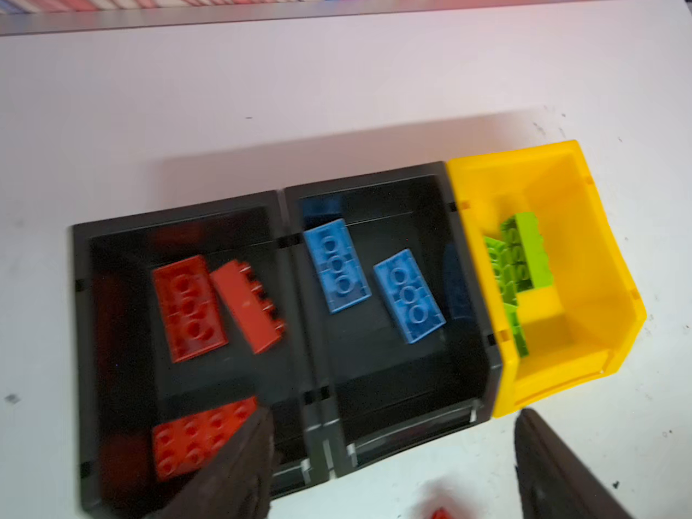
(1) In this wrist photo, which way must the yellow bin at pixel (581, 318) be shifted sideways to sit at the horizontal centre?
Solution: left
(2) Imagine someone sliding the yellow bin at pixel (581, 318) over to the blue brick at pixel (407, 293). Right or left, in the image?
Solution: left
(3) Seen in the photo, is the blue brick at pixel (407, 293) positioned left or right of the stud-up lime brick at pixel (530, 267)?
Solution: left
